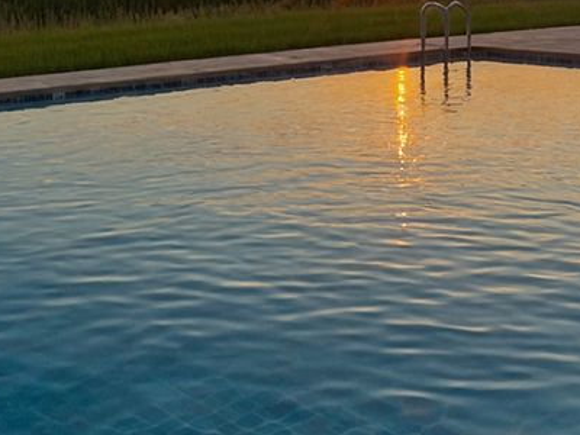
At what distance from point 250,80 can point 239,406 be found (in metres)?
9.39

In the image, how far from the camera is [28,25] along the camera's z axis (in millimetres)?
19092

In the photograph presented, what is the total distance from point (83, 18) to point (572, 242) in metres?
14.8

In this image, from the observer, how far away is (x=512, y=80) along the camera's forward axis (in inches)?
535

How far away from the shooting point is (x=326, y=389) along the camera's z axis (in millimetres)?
4875

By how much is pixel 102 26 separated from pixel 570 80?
8.66 meters

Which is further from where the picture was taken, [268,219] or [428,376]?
[268,219]

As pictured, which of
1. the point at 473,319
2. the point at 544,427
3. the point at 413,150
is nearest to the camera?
the point at 544,427

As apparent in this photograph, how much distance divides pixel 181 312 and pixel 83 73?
8.28m

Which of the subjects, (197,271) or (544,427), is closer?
(544,427)

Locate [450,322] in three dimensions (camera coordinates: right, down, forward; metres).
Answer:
(0.77, 0.50, 5.56)

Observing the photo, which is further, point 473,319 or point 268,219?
point 268,219

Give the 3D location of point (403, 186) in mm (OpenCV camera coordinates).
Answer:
(825, -226, 8345)

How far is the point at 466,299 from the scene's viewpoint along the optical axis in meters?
5.87

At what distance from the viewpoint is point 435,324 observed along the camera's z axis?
5.55 metres

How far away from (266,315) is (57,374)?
1130 millimetres

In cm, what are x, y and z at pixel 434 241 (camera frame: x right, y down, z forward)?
(86, 14, 691)

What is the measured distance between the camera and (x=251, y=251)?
6.80m

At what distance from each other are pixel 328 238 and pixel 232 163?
7.78 feet

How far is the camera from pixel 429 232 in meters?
7.10

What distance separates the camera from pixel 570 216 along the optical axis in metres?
7.40

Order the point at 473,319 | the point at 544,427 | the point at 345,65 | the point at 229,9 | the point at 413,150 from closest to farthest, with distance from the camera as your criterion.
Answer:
the point at 544,427
the point at 473,319
the point at 413,150
the point at 345,65
the point at 229,9

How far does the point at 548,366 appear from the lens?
5.04 m
